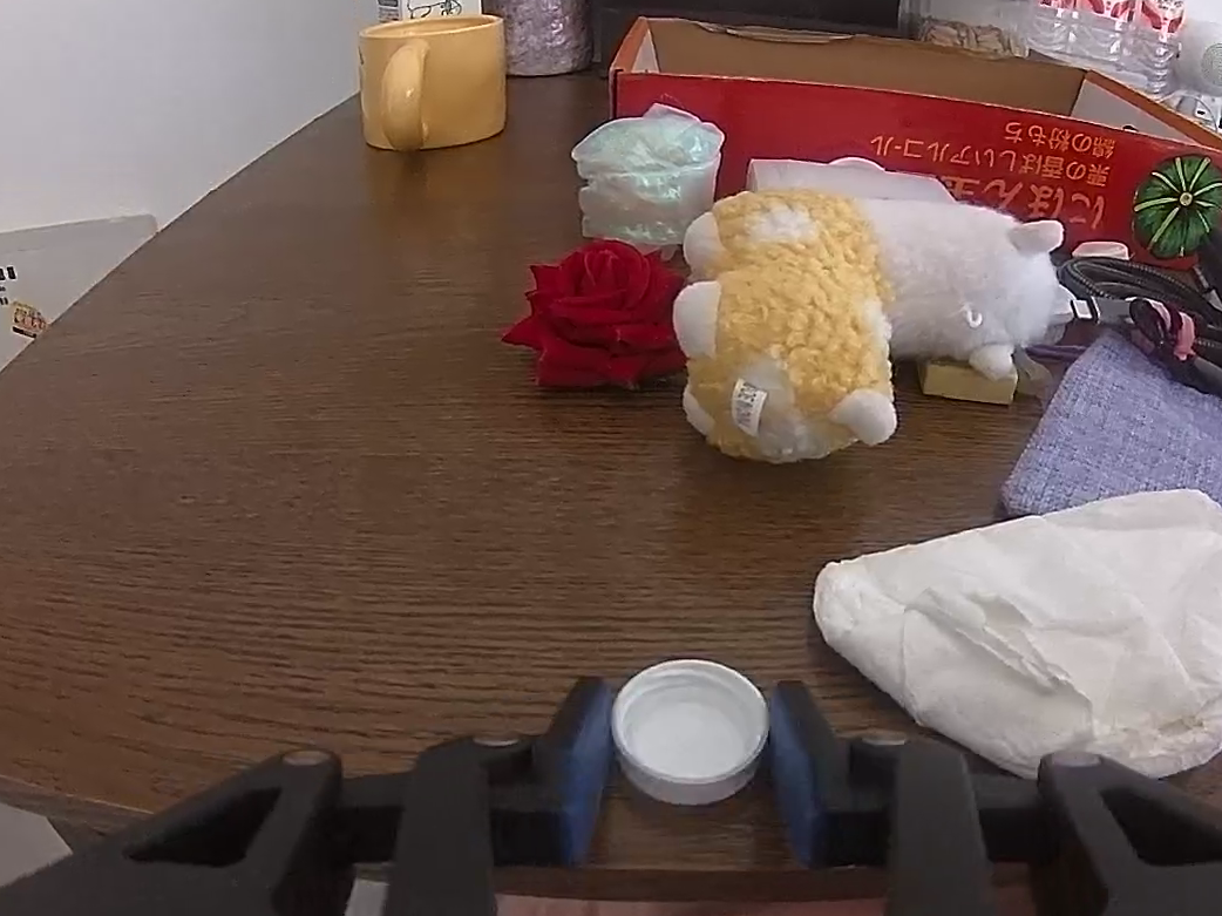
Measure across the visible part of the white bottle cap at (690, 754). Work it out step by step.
Real span: about 2.7 cm
Opposite edges: (690, 659), (690, 806)
Span in pixels = 806 - 659 = 147 px
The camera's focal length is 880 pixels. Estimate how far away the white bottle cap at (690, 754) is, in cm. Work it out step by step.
Distance = focal length * real span / span in pixels = 880 * 2.7 / 147 = 16.2 cm
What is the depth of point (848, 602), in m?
0.19
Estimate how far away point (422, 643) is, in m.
0.19
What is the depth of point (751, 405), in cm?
21.5
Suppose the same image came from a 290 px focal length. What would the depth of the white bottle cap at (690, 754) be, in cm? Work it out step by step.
Distance = focal length * real span / span in pixels = 290 * 2.7 / 147 = 5.3 cm
